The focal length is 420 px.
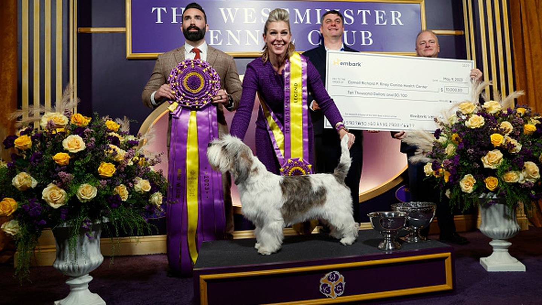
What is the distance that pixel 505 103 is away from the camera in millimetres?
2789

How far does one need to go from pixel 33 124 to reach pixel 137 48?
1108 millimetres

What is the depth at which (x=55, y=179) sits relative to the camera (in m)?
2.06

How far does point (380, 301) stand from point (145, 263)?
197cm

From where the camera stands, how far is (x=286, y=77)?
8.70ft

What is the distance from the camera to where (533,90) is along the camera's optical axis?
405cm

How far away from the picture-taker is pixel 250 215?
7.00ft

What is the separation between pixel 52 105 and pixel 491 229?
3.49 m

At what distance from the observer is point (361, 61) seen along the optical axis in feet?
10.5

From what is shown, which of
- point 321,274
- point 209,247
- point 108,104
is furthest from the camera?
point 108,104

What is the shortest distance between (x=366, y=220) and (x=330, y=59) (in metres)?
1.69

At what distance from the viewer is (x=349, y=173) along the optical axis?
3.10 meters

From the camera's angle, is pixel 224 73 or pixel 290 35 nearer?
pixel 290 35

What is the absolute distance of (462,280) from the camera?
2479 mm

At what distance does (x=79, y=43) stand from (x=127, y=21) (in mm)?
473

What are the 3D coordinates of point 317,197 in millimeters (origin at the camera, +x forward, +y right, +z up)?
(2201, 244, -236)

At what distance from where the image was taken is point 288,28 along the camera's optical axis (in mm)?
2539

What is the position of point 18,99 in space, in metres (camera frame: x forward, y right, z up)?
(3.52, -2.11, 0.44)

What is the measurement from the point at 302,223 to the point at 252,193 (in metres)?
1.22

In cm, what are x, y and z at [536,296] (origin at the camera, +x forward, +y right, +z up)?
(216, 137, -74)

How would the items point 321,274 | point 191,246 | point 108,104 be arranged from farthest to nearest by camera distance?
point 108,104
point 191,246
point 321,274

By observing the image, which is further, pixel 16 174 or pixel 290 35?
pixel 290 35

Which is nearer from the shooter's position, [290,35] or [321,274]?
[321,274]
